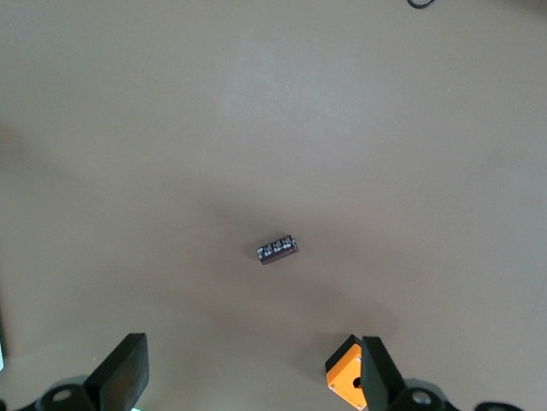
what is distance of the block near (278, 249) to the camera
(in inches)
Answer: 23.0 inches
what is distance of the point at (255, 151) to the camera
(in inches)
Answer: 23.1 inches
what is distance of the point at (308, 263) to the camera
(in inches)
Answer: 24.1 inches
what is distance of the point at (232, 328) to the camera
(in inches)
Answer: 25.2 inches
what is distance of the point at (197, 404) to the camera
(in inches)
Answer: 26.4 inches
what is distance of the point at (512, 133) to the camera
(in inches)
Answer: 22.0 inches
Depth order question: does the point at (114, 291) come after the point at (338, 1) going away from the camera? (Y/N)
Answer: Y
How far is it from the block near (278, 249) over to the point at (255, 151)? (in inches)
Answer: 6.3 inches
